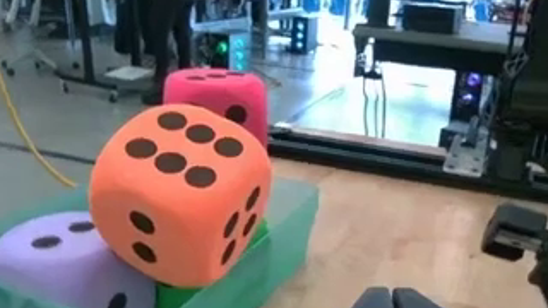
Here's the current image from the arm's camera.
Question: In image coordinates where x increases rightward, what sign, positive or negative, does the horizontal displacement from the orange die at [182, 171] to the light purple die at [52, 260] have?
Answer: Negative

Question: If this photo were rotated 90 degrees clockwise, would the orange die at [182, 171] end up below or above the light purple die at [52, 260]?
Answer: Below

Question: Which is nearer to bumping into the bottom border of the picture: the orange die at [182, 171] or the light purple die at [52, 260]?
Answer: The light purple die

